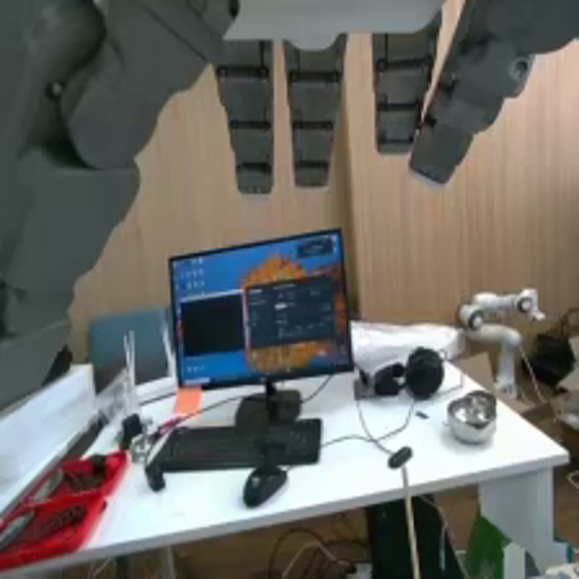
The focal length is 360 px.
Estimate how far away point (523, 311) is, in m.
2.506
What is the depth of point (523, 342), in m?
2.803
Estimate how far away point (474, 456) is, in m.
0.771
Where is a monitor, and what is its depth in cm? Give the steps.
Pixel: (275, 311)
Edge pixels: (175, 324), (348, 307)
Span in pixels = √((348 − 175)² + (324 − 307)²) = 174 px
True span ≈ 53.6 cm
Distance from the camera = focal length × true span ÷ span in pixels = 360 × 53.6 ÷ 174 = 110.9 cm
